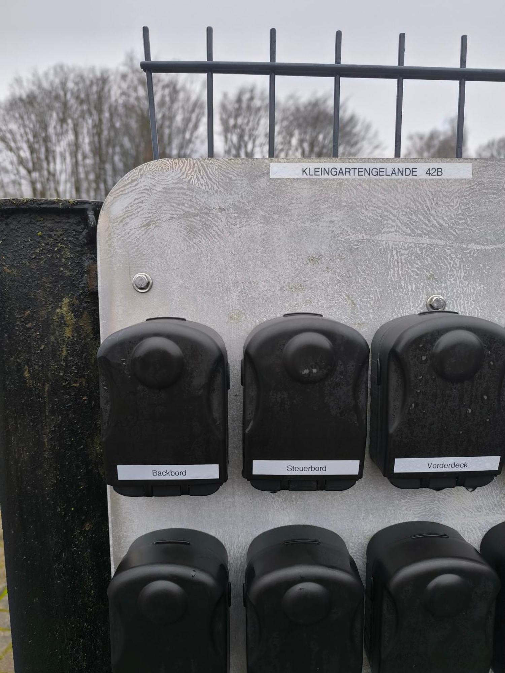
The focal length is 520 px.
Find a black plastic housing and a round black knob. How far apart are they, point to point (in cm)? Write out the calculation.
Black plastic housing: pixel (165, 408), depth ~ 35.9 cm
Round black knob: pixel (458, 355), depth ~ 35.5 cm
Gap across the image ~ 20.6 cm
Depth gap = 35.9 - 35.5 = 0.4 cm
Straight-line distance = sqrt(gap across the image**2 + depth gap**2) = sqrt(20.6**2 + 0.4**2) = 20.6 cm
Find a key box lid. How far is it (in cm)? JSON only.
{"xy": [304, 403], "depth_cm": 36.3}
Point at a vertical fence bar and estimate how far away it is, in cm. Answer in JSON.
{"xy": [150, 95], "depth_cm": 44.1}
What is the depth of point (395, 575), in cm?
37.6
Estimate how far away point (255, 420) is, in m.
0.37
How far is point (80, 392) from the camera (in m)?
0.47
